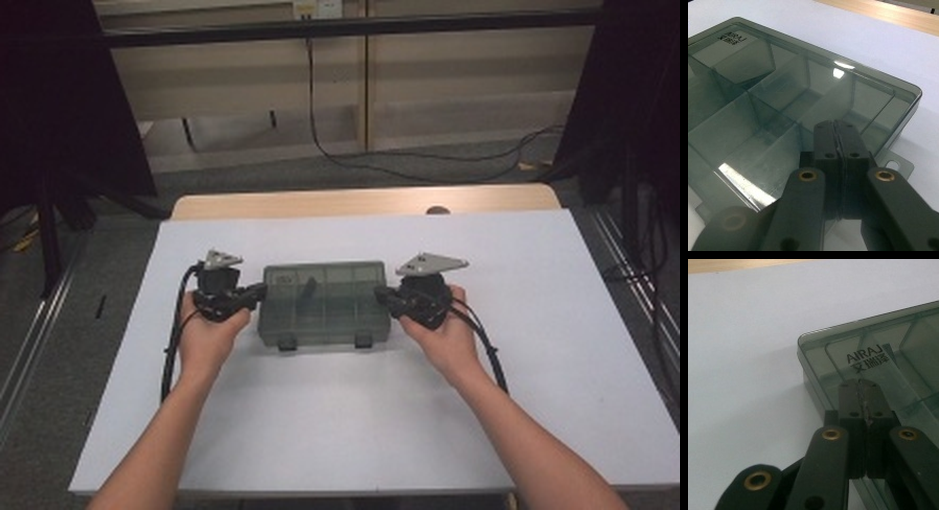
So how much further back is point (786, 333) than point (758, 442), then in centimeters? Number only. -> 5.6
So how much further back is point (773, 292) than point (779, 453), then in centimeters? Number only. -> 8.9
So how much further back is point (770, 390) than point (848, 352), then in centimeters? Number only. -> 3.4
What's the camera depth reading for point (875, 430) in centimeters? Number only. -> 7.6
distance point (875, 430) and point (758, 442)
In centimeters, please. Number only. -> 9.9
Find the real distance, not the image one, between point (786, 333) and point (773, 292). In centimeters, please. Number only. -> 6.0
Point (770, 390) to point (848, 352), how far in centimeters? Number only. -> 6.9
